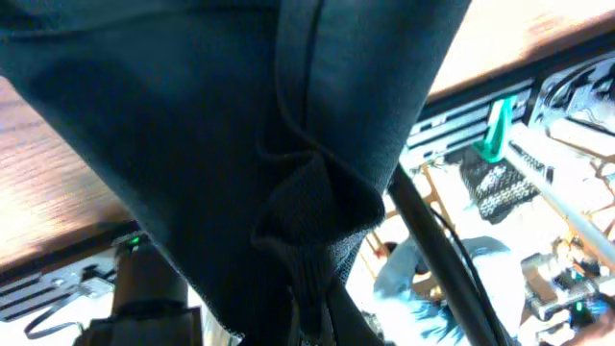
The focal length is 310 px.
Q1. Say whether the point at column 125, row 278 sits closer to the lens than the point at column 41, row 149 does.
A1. No

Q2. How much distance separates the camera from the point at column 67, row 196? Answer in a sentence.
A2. It's roughly 26.5 cm from the lens.

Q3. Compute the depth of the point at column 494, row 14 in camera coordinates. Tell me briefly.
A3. Looks like 24.8 cm.

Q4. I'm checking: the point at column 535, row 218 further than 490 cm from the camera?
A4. No

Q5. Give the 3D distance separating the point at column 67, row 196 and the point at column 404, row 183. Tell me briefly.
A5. Best guess: 28.8 cm.

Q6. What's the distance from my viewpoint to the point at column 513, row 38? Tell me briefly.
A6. 27.0 cm or so.

